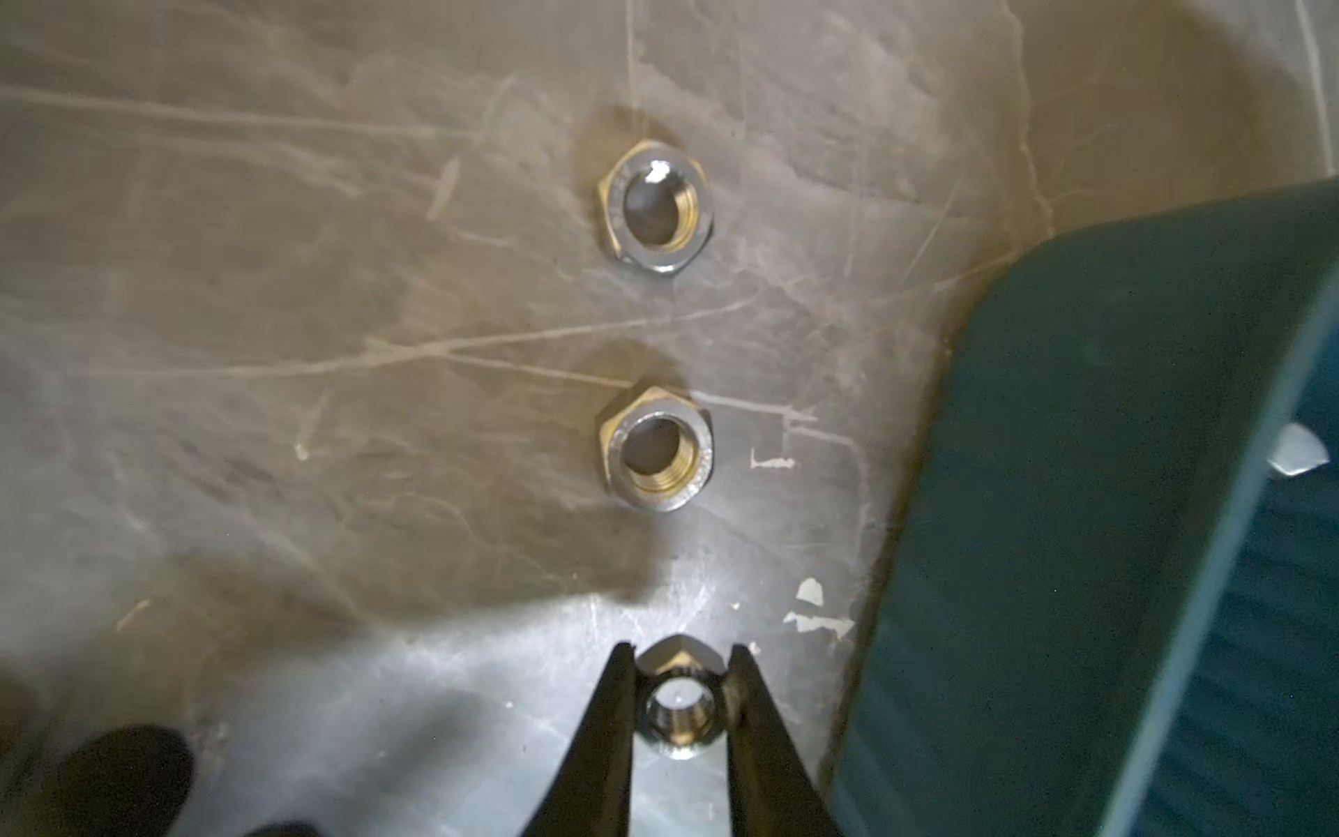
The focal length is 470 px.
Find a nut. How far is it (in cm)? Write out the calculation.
Position in the image: (653, 164)
Endpoints: (604, 219), (710, 194)
Apparent size = √((710 - 604)² + (219 - 194)²) = 109 px
Real size ≈ 2.1 cm
Depth = focal length × real size / apparent size = 470 × 2.1 / 109 = 9.1 cm
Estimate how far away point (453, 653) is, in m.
0.104
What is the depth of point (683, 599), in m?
0.119
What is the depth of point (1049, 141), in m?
0.124
